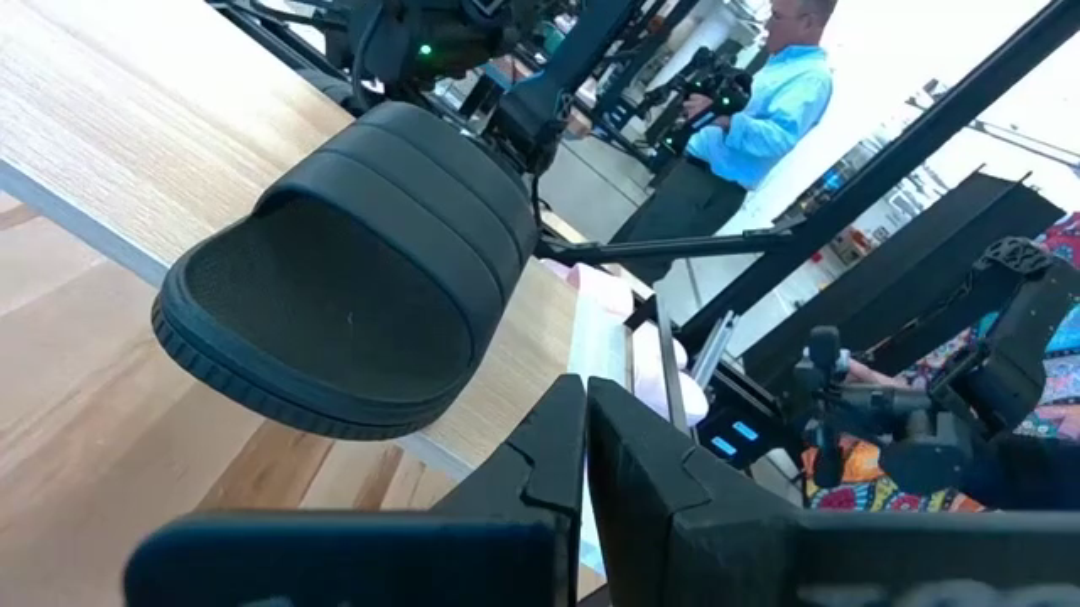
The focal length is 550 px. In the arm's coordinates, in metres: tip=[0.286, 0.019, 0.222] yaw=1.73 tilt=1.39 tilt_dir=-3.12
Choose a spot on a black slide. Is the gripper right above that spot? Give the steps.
Black slide: at (328, 309)
Spot straight below the gripper: below the image
Error right in the image ≈ -0.052 m
Error up in the image ≈ 0.064 m
Image right, in the arm's axes = (cos(yaw), sin(yaw)) = (cos(1.73), sin(1.73)) = (-0.159, 0.987)
Image up, in the arm's axes = (-sin(yaw), cos(yaw)) = (-0.987, -0.159)
Move = error right × image right + error up × image up = -0.052 × (-0.159, 0.987) + 0.064 × (-0.987, -0.159) = (-0.055, -0.061) m
Goal = tip + move = (0.286, 0.019) + (-0.055, -0.061) = (0.231, -0.042) m
Distance to move = √((-0.055)² + (-0.061)²) = 0.082 m
Lined up (within 0.02 m)? 0.082 ≥ 0.02, so no
